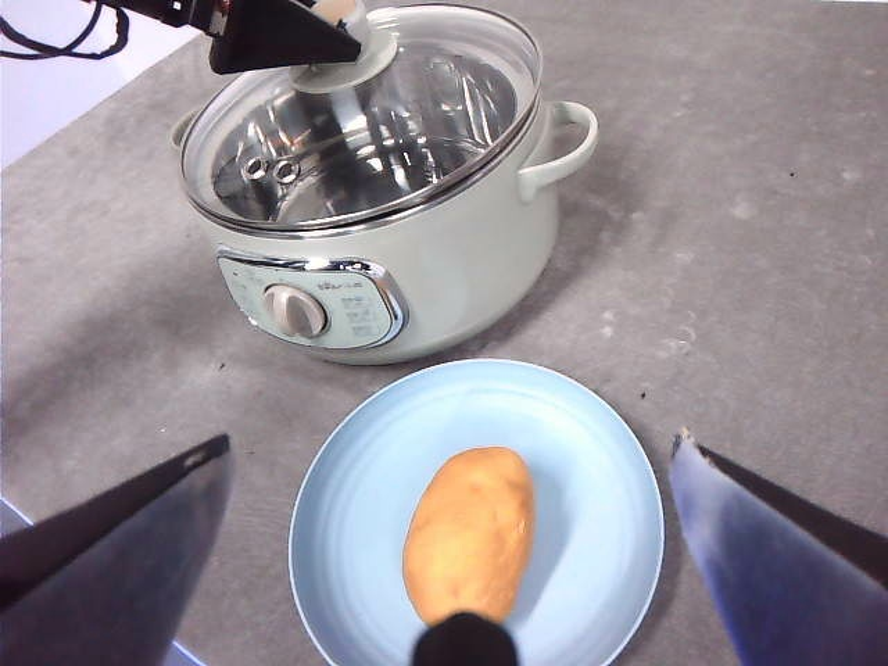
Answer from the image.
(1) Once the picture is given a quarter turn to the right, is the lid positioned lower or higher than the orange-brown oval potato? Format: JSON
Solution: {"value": "higher"}
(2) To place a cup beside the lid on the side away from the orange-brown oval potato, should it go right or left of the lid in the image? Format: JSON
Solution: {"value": "left"}
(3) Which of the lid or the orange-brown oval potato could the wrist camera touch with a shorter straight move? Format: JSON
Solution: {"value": "the orange-brown oval potato"}
